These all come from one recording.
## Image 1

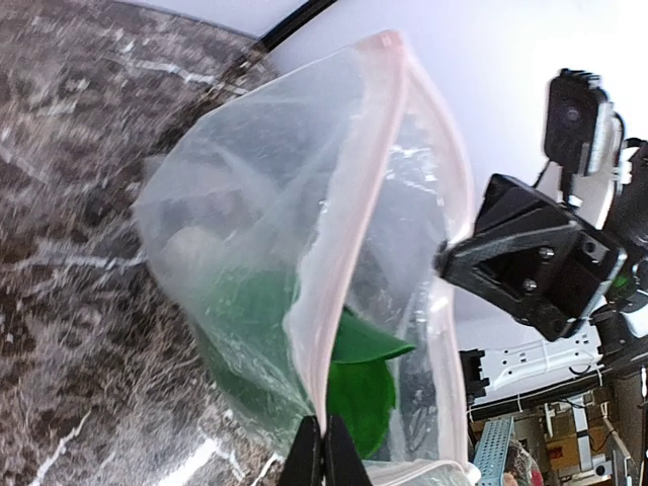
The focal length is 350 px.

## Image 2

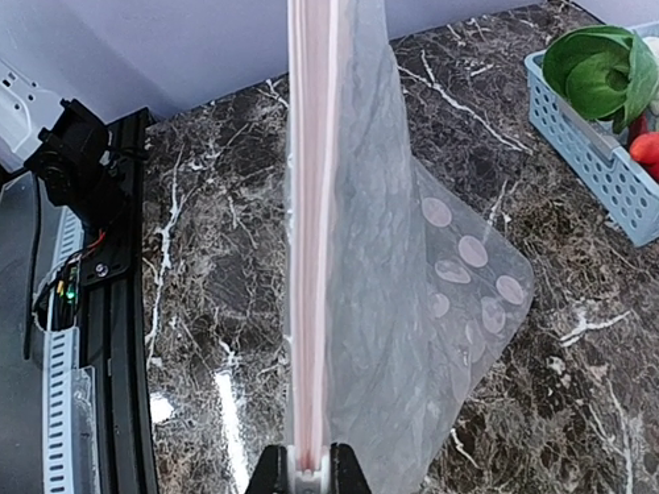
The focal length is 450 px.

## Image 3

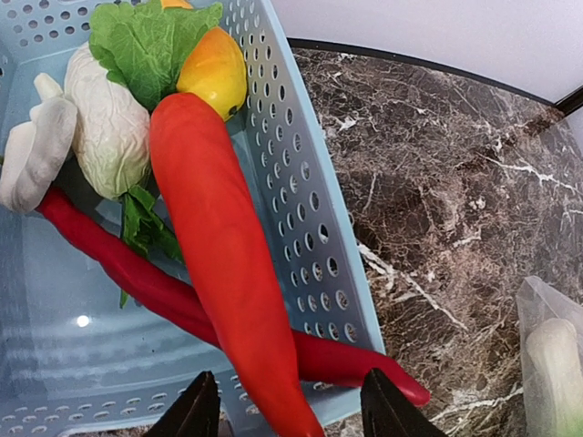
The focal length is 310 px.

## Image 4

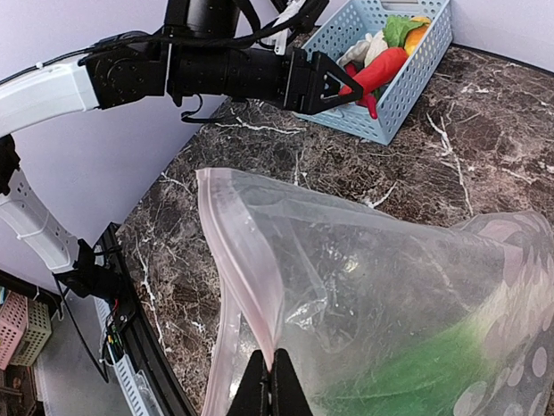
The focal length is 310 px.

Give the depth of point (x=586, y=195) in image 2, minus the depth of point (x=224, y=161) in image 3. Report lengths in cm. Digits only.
26.1
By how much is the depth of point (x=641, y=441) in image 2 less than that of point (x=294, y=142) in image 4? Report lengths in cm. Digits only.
23.8
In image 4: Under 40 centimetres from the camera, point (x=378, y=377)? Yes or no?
Yes
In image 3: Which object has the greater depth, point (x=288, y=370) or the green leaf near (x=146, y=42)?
green leaf near (x=146, y=42)
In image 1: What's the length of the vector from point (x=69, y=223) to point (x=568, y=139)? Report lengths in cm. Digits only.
34.9
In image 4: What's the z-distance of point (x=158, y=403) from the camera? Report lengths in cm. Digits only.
37.9
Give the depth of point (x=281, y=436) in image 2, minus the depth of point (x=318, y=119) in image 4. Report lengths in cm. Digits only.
-14.3
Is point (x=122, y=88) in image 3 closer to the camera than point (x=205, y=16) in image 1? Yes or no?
Yes
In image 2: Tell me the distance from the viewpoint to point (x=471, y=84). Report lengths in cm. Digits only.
51.0
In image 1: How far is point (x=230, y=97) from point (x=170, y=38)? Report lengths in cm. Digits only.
13.3
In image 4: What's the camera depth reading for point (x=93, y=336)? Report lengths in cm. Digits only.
53.3
